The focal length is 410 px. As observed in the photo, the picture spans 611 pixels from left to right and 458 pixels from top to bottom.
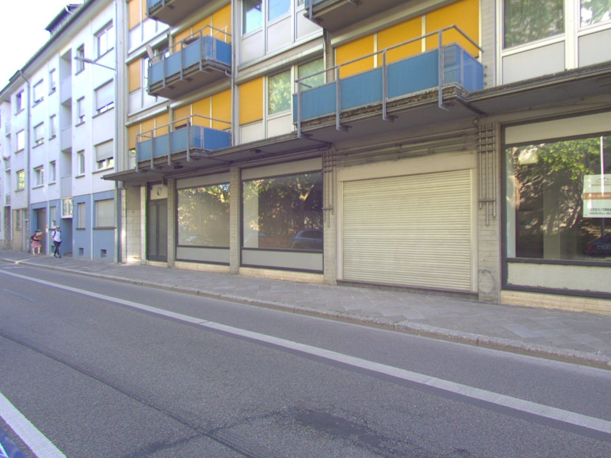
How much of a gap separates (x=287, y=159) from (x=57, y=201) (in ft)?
65.0

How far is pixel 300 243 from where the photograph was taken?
21045 mm

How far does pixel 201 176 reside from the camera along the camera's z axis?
14577 mm

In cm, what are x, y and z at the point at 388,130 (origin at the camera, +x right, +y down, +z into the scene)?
(185, -214, 915)

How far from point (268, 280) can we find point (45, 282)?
7.68 m

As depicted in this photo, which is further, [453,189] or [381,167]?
[381,167]

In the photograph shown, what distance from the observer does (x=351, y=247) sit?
10.2 meters

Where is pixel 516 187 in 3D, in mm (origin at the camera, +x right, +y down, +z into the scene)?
(4222, -802, 8118)

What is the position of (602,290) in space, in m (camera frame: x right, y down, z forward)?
(4.93, 1.00, 6.72)

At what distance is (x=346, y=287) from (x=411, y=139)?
12.2ft

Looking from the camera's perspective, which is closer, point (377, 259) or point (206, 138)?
point (377, 259)

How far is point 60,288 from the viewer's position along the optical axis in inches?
467

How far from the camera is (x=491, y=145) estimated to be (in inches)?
304

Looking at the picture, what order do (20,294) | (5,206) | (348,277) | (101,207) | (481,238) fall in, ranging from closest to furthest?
1. (481,238)
2. (348,277)
3. (20,294)
4. (101,207)
5. (5,206)

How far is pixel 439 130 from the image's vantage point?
848cm

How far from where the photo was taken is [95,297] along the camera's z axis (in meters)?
10.3

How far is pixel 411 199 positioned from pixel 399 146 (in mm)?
1230

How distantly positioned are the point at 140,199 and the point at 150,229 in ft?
8.17

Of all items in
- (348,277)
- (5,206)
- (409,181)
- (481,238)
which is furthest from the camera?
(5,206)

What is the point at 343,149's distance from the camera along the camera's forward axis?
1032 centimetres

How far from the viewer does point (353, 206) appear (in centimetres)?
1016

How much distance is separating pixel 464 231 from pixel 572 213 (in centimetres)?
759

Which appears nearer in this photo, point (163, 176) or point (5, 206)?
point (163, 176)
